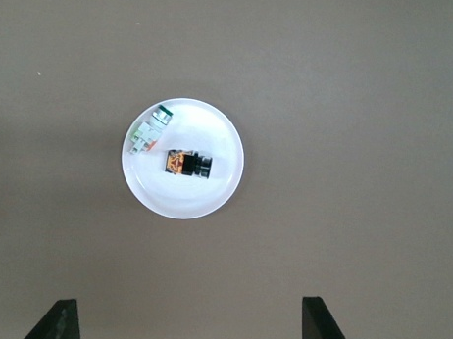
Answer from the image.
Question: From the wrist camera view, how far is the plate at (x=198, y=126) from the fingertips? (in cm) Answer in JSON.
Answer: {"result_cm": 43.5}

